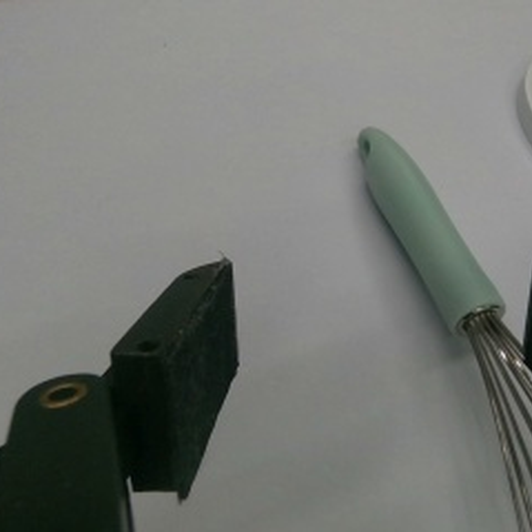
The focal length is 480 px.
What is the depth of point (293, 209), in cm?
22.4
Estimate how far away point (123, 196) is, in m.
0.221
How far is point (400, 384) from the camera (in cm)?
17.6
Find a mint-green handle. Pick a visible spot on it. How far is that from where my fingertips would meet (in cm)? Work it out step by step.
Where the fingertips would meet: at (373, 298), depth: about 11.4 cm
Mint-green handle: at (462, 289), depth: about 17.4 cm
Ahead = object depth - fingertip depth = 17.4 - 11.4 = 6.0 cm
Right of the fingertips: about 3.7 cm
Down from the fingertips: about 0.1 cm
Distance = sqrt(ahead^2 + right^2 + down^2) = sqrt(6.0^2 + 3.7^2 + 0.1^2) = 7.0 cm
